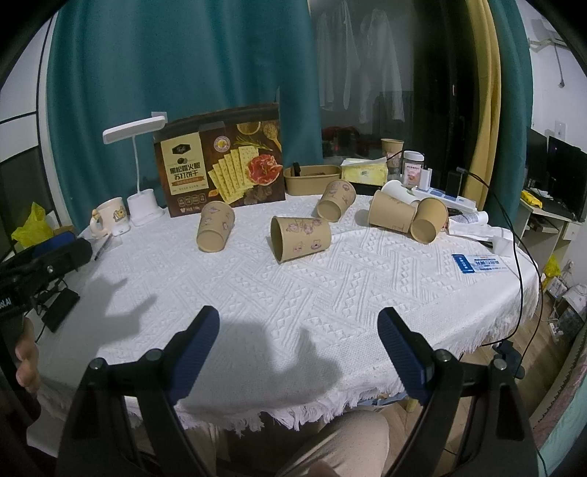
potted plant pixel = Not found.
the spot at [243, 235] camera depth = 444 millimetres.
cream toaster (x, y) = No cream toaster visible.
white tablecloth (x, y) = [329, 293]
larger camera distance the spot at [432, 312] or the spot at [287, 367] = The spot at [432, 312].
